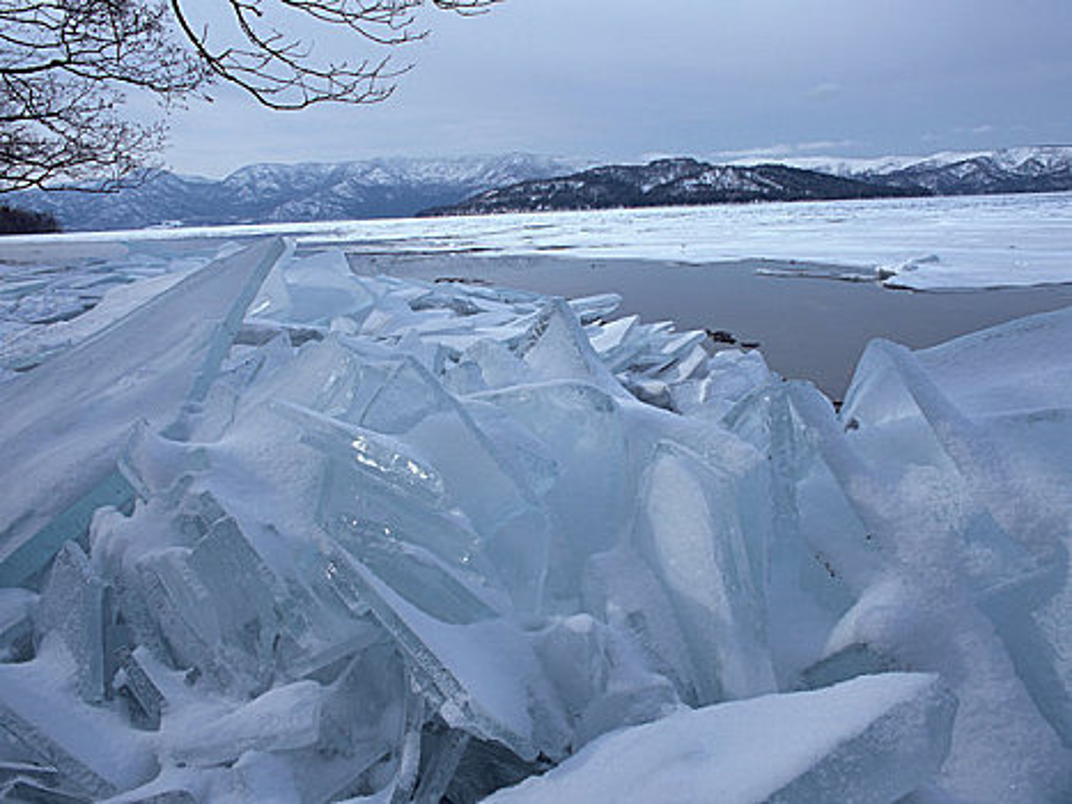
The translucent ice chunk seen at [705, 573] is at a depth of 1.555 metres.
